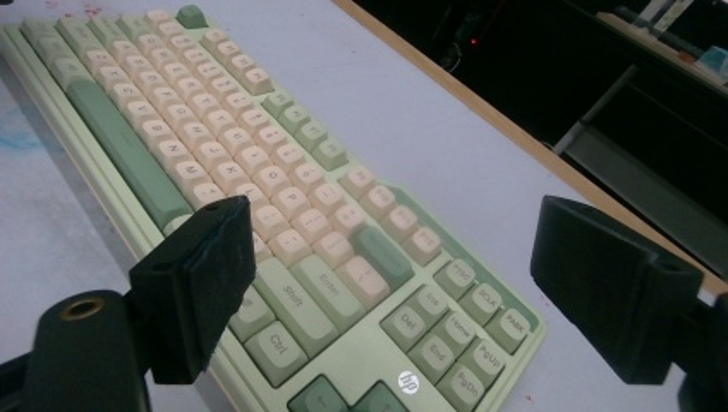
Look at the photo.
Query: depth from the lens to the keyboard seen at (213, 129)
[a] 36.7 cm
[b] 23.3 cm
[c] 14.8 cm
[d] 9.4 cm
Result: [b] 23.3 cm
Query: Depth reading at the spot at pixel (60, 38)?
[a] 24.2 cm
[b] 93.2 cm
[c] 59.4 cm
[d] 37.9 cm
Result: [a] 24.2 cm
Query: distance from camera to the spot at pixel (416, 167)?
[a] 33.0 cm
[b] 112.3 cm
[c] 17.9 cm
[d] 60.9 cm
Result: [a] 33.0 cm
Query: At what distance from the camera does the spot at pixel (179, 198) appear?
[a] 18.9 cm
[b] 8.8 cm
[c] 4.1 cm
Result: [a] 18.9 cm
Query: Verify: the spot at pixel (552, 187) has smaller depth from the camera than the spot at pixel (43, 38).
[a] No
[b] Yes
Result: [a] No
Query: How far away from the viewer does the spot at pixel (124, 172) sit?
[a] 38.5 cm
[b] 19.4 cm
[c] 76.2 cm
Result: [b] 19.4 cm
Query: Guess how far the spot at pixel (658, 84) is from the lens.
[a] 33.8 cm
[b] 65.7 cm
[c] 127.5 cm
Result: [c] 127.5 cm
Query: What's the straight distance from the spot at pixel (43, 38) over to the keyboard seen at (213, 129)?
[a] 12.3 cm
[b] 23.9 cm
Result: [a] 12.3 cm
